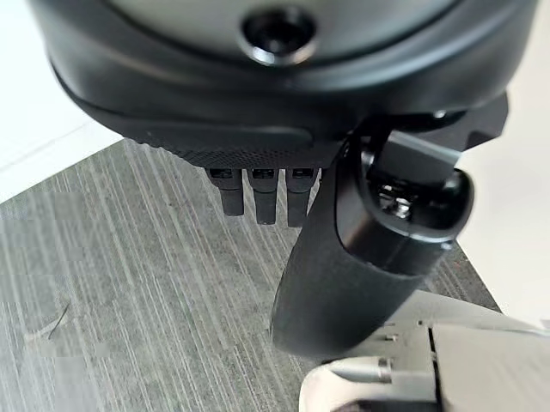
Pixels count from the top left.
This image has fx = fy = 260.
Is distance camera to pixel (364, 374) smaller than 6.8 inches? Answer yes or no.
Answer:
Yes.
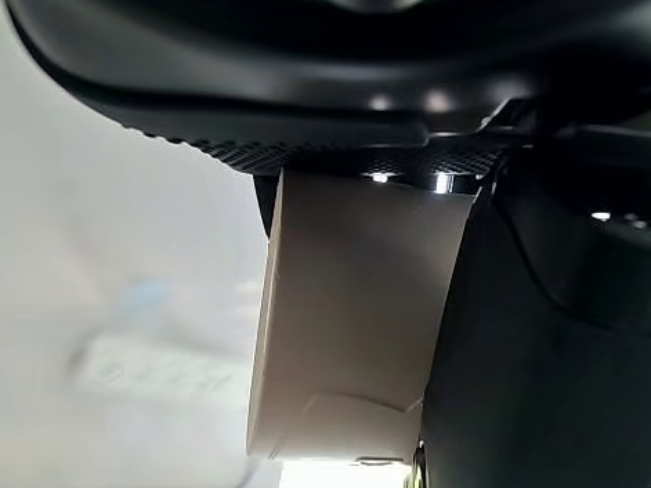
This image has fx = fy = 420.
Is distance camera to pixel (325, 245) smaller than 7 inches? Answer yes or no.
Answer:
Yes.
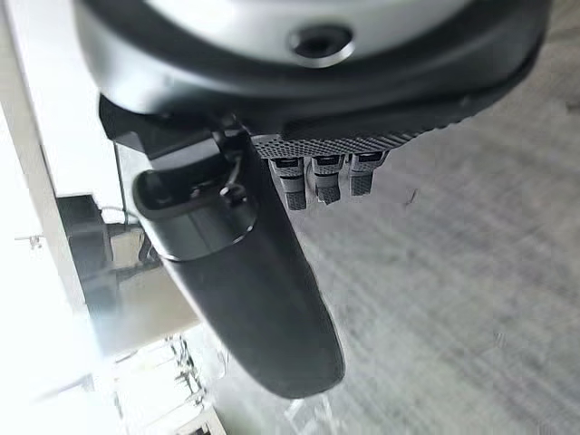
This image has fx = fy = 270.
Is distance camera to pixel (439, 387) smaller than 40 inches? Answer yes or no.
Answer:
Yes.
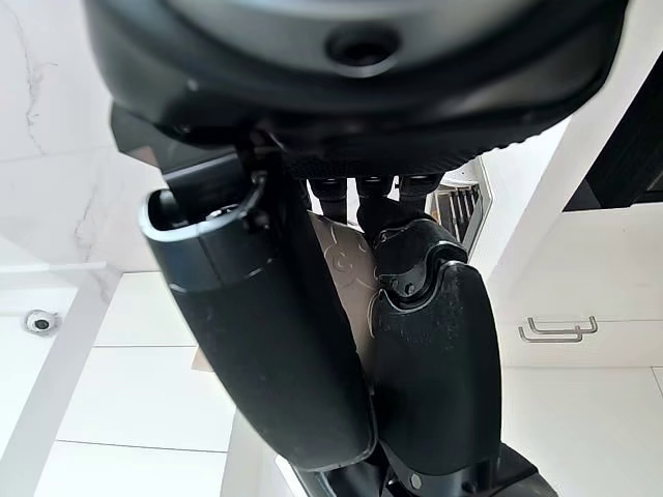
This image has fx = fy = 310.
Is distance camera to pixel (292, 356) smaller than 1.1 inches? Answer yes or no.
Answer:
No.
